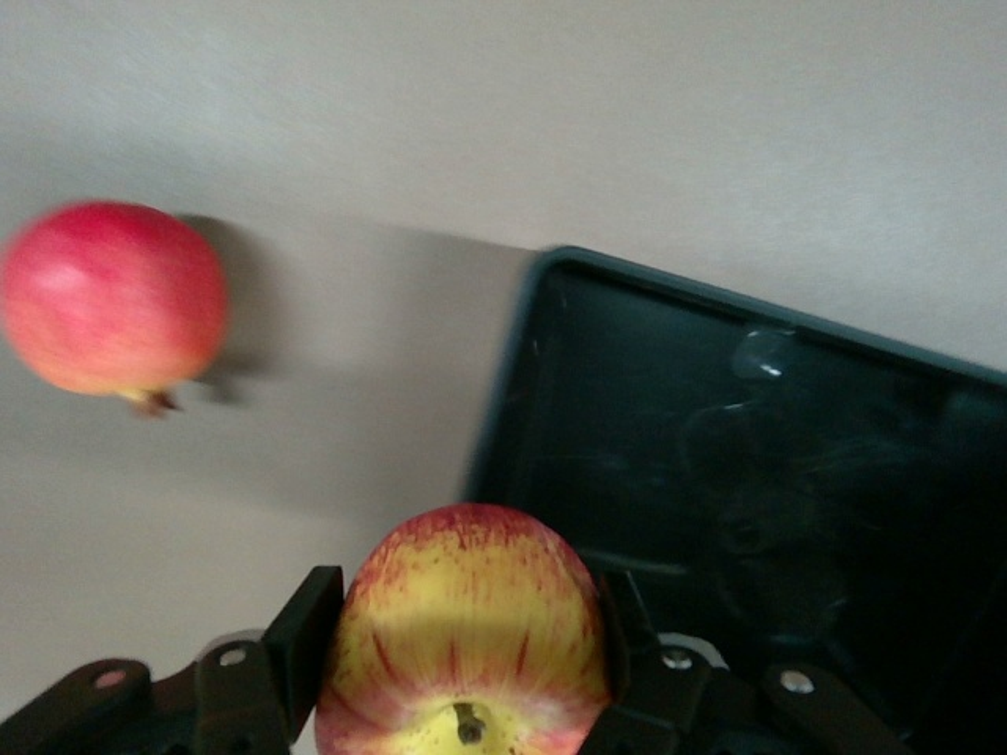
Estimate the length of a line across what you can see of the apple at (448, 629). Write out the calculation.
True span ≈ 5.9 cm
Endpoints: (337, 629), (604, 629)
Span in the image = 604 − 337 = 267 px
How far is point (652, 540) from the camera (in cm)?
32.3
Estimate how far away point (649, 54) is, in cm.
25.8
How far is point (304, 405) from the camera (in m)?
0.300
